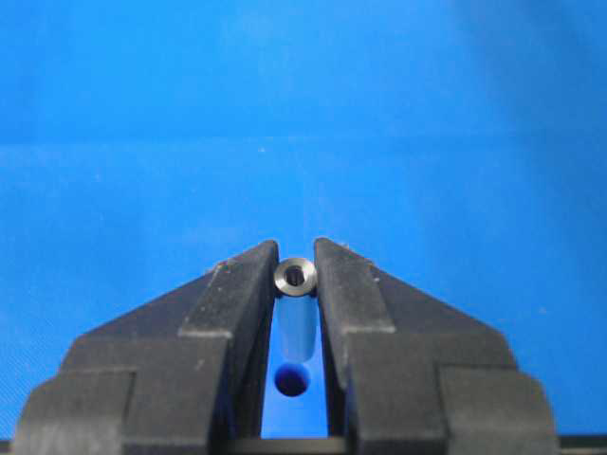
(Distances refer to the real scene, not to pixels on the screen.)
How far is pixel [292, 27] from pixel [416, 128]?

0.115 meters.

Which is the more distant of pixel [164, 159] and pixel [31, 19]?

Pixel [31, 19].

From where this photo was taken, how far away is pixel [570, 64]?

0.406 meters.

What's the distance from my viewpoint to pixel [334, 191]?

0.334 meters.

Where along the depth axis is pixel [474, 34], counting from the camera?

0.418 meters.

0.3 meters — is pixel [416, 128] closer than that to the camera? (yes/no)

No.

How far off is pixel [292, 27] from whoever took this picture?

0.411 meters.

